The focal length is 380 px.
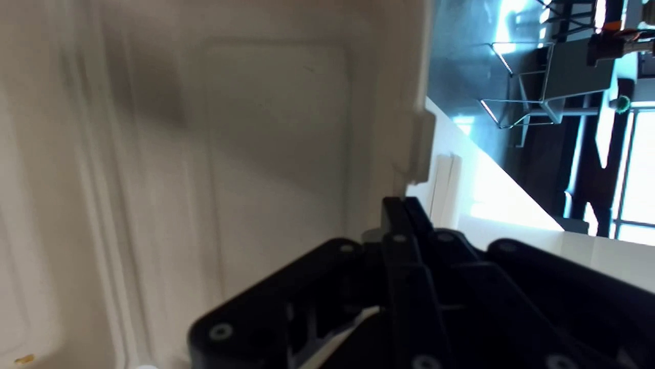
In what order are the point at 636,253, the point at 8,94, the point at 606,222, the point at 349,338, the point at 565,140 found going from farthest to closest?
the point at 565,140
the point at 606,222
the point at 636,253
the point at 8,94
the point at 349,338

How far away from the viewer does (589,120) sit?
8.765ft

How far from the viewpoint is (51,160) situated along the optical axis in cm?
19.2

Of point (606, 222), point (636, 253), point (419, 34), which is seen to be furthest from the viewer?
point (606, 222)

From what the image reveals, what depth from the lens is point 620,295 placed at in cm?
9.7

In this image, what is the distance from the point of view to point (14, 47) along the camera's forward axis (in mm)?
184

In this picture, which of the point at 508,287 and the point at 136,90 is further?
the point at 136,90

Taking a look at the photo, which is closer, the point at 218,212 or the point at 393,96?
the point at 393,96

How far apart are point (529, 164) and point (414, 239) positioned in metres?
3.253

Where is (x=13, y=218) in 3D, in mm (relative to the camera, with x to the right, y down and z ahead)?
(-162, 17, 192)

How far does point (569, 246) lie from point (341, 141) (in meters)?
1.286

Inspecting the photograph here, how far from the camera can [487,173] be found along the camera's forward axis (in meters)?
0.687

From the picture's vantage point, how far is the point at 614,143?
2661mm

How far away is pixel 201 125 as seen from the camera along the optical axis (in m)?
0.202

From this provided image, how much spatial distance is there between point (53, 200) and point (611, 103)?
10.000 feet

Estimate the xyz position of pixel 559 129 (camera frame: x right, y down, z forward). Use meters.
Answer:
(1.768, -0.437, 2.910)

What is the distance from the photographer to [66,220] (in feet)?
0.658

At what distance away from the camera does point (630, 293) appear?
9.8 centimetres

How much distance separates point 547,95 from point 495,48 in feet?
1.574

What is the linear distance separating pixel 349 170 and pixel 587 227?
2.036m

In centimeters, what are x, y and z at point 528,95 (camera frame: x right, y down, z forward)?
(143.4, -65.8, 272.5)

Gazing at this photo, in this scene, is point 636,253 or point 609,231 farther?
point 609,231

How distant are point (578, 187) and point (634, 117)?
73.9cm
